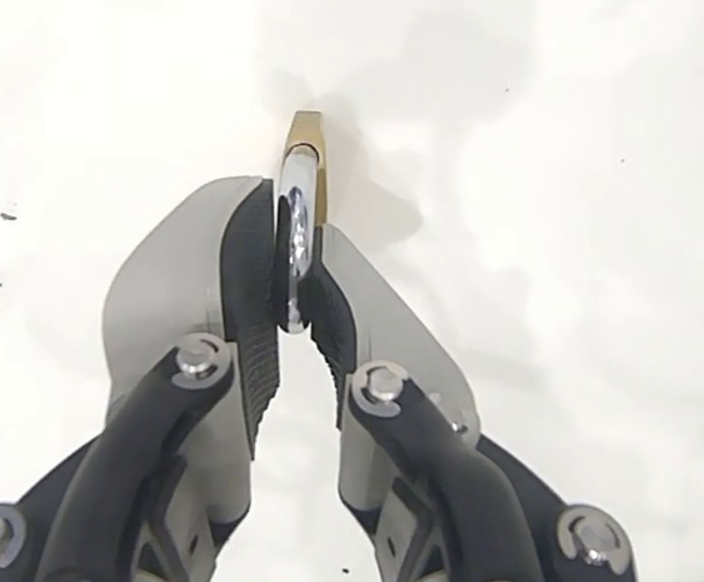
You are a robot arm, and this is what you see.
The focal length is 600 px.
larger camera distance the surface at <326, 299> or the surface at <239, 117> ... the surface at <239, 117>
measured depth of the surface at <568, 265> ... 174 mm
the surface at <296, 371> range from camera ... 190 mm
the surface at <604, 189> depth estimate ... 165 mm
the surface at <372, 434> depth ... 85 mm
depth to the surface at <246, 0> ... 145 mm
